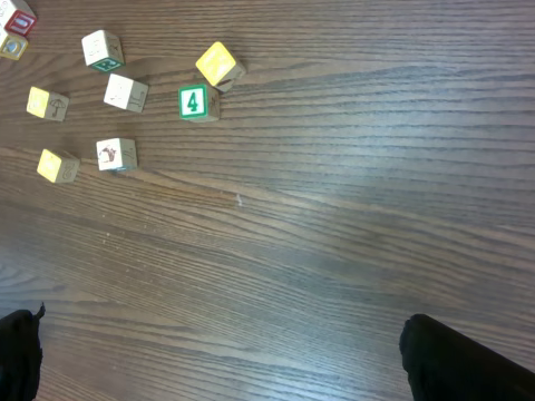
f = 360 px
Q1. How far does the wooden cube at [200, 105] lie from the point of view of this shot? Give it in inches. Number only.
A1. 13.2

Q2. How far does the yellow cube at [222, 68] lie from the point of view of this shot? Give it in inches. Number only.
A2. 12.8

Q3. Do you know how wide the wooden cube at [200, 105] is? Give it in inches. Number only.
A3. 1.5

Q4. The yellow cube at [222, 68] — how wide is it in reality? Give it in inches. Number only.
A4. 1.4

